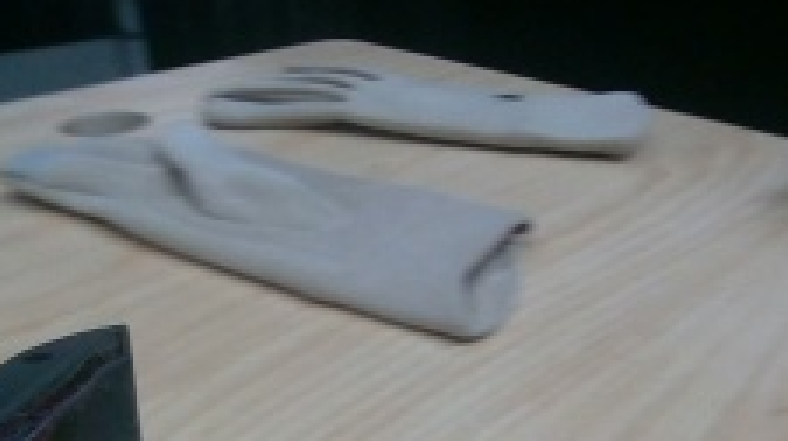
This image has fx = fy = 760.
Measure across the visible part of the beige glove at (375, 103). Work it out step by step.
Real size ≈ 24.8 cm
Opposite edges: (216, 91), (645, 125)
Apparent size = √((645 - 216)² + (125 - 91)²) = 430 px
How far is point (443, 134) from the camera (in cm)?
40.2
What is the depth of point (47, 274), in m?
0.281
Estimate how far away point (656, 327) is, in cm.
25.3
